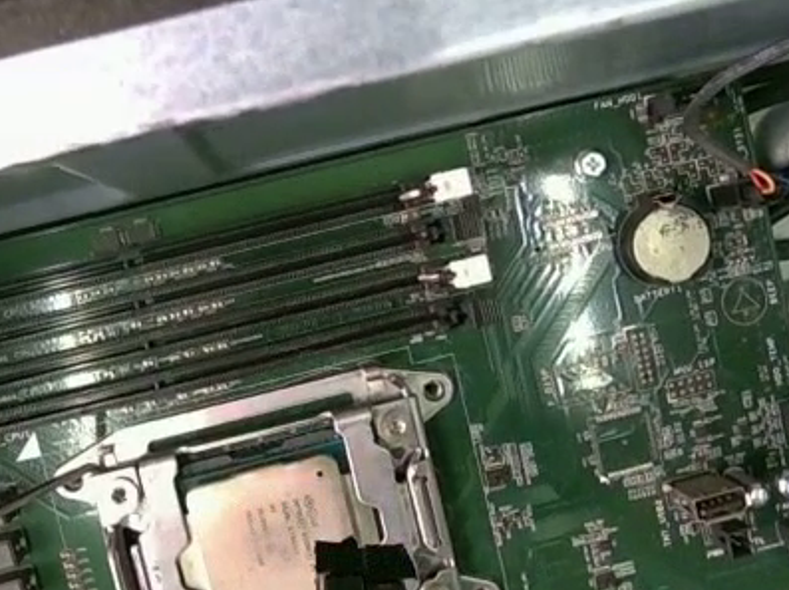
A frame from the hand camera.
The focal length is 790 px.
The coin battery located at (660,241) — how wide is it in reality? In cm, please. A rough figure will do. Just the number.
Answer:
2
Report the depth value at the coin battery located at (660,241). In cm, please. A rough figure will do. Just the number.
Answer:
20
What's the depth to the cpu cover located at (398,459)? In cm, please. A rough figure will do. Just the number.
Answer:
20
